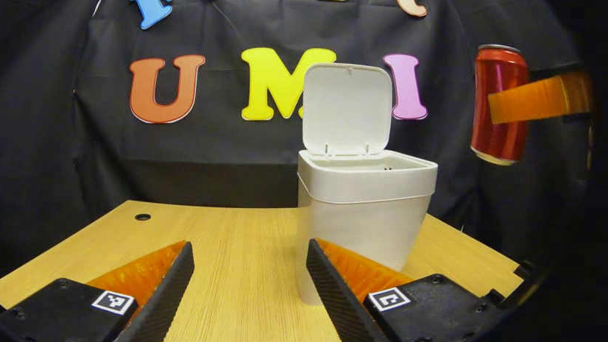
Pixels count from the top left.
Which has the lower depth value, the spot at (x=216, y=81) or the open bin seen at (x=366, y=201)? That would be the open bin seen at (x=366, y=201).
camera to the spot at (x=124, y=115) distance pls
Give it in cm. It's 60.0 cm away.
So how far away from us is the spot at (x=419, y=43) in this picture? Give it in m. It's 0.727 m away.
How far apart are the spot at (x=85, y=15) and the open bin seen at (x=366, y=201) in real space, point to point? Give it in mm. Close to 1160 mm.
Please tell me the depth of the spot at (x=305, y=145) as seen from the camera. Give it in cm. 42.4 cm.
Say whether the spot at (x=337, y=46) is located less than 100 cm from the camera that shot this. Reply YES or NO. YES
